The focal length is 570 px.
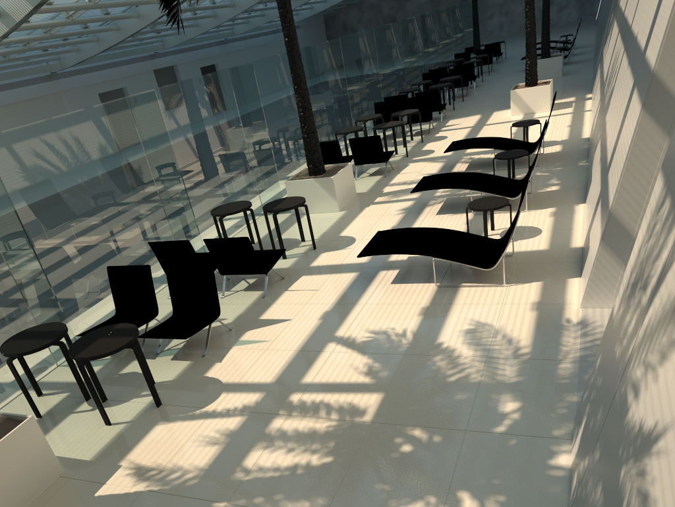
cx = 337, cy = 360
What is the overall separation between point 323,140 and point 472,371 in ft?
31.1

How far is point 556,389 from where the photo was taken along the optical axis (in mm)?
4944

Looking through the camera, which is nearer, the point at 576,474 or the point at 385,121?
the point at 576,474

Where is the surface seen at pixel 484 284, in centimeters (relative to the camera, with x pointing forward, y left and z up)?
(689, -176, 91)

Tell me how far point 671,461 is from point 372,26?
47.7 metres

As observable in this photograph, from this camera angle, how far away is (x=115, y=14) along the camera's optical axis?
17.1 meters

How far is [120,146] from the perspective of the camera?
7955 mm

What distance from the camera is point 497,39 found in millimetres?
38571

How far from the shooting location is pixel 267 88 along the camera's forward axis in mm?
11476

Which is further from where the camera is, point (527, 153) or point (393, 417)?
point (527, 153)

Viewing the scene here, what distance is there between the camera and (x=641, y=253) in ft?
11.1

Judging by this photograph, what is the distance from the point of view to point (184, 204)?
28.3 ft

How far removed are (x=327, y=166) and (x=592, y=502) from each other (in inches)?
377

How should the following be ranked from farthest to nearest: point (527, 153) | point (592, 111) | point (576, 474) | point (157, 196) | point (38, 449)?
1. point (592, 111)
2. point (527, 153)
3. point (157, 196)
4. point (38, 449)
5. point (576, 474)

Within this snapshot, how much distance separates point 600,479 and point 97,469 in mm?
4144

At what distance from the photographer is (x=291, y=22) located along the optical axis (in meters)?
9.66

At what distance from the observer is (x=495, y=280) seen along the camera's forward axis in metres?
6.99

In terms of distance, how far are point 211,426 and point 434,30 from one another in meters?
20.9

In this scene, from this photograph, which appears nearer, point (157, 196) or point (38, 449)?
point (38, 449)

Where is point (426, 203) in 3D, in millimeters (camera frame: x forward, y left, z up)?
(10153, -1578, 2769)

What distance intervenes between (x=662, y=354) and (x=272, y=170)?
9627 millimetres

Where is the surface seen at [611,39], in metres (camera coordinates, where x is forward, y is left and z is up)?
(12.60, -6.00, 7.03)

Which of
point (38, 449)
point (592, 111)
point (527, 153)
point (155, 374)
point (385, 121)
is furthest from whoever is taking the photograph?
point (385, 121)
